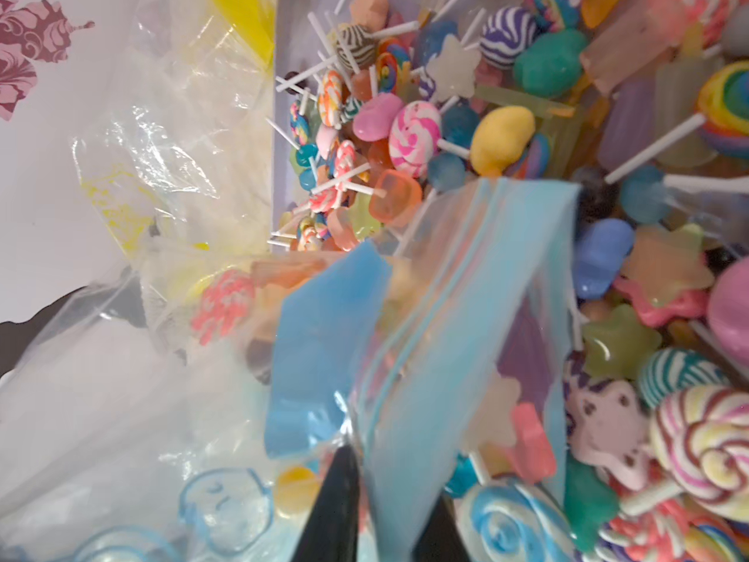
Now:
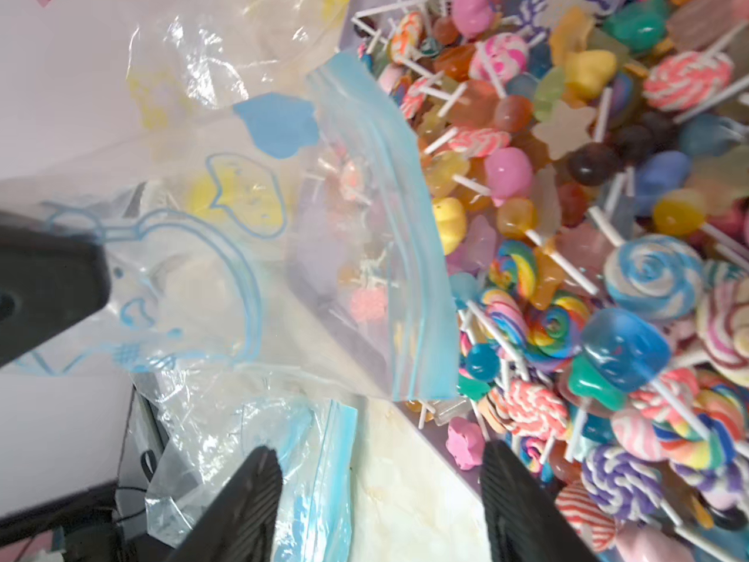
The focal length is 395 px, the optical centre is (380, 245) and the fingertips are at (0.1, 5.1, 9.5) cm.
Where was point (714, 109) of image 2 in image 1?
[652, 162]
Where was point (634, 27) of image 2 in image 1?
[546, 69]
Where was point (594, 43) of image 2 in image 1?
[505, 94]
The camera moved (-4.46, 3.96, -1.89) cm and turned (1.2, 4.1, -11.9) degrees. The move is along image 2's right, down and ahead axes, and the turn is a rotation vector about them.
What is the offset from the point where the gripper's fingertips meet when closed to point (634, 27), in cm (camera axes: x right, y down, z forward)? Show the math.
In image 1: (546, 69)
Lens distortion: small
With the camera's turn undone = (546, 69) rotated by (-1.2, -4.1, 11.9) degrees = (543, 117)
Disparity in x = 543 - 634 = -91 px
Pixels from centre = 543 - 380 = 163 px
Depth = (focal length · move right - pixels from centre · move ahead) / disparity = (395 · (-4.46) - 163 · (-1.89)) / (-91) = (-1761.7 - (-308.07)) / (-91) = -1453.63 / (-91) = 16.0 cm
Right of the camera ≈ 10.3 cm
Down from the camera ≈ -8.3 cm
Offset = (right, down, depth) - fingertips = (10.3, -8.3, 16.0) - (0.1, 5.1, 9.5) = (10.2, -13.4, 6.5) cm
Between the fingers? no
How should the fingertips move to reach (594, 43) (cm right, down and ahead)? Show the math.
In image 1: (505, 94)
Lens distortion: small
With the camera's turn undone = (505, 94) rotated by (-1.2, -4.1, 11.9) degrees = (501, 132)
Disparity in x = 501 - 594 = -93 px
Pixels from centre = 501 - 380 = 121 px
Depth = (focal length · move right - pixels from centre · move ahead) / disparity = (395 · (-4.46) - 121 · (-1.89)) / (-93) = (-1761.7 - (-228.69)) / (-93) = -1533.01 / (-93) = 16.5 cm
Right of the camera ≈ 8.9 cm
Down from the camera ≈ -7.9 cm
Offset = (right, down, depth) - fingertips = (8.9, -7.9, 16.5) - (0.1, 5.1, 9.5) = (8.8, -13.0, 7.0) cm
Between the fingers? no
